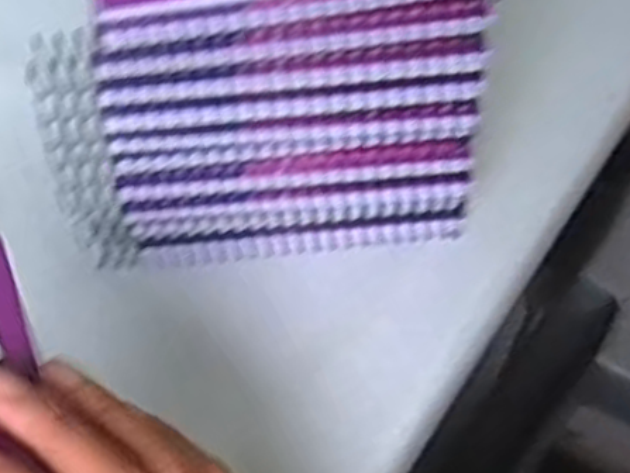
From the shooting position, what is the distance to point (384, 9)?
35.1cm

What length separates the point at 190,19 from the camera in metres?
0.341

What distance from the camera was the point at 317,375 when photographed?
40.6 centimetres

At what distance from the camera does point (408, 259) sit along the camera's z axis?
0.436 m

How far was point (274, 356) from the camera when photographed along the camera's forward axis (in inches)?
16.09

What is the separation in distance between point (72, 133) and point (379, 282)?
13.5 cm

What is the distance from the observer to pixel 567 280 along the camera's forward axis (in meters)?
0.922

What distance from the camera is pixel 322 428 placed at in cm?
39.8

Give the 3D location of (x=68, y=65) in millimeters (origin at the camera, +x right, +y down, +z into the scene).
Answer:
(-82, -57, 350)

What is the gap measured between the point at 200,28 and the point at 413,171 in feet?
0.328

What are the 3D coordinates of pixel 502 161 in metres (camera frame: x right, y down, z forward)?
(0.152, -0.062, 0.910)

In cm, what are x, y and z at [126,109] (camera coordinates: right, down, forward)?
(-6.5, -4.4, 36.0)

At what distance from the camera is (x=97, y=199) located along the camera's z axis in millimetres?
397

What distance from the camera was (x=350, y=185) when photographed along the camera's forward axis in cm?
40.1
